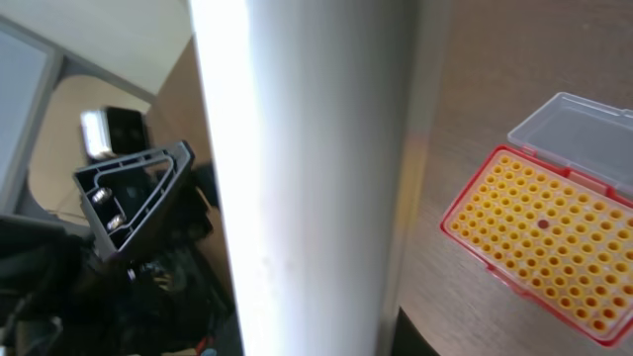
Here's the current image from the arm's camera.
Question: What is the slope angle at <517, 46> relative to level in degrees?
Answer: 0

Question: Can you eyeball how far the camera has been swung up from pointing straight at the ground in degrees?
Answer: 40

